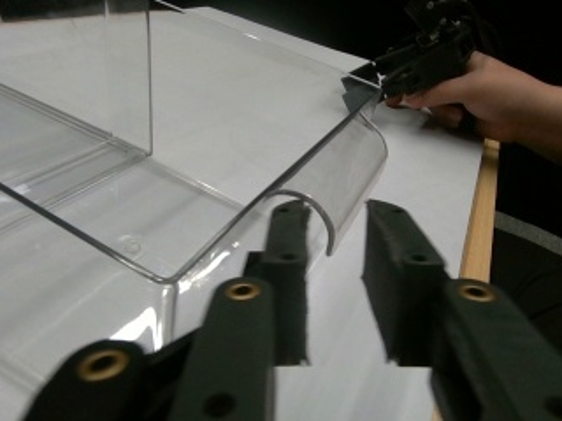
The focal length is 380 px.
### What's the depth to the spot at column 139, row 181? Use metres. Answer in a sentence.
The depth of the spot at column 139, row 181 is 0.251 metres.

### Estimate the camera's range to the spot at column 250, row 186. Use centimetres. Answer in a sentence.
The camera is separated from the spot at column 250, row 186 by 26.5 centimetres.

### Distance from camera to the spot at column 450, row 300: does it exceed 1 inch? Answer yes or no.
Yes.

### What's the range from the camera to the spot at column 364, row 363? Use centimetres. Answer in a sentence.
The z-distance from the camera to the spot at column 364, row 363 is 17.2 centimetres.

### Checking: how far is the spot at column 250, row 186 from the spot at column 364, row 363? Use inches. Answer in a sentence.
A string stretched from the spot at column 250, row 186 to the spot at column 364, row 363 would measure 5.5 inches.

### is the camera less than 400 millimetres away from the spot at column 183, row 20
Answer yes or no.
Yes.

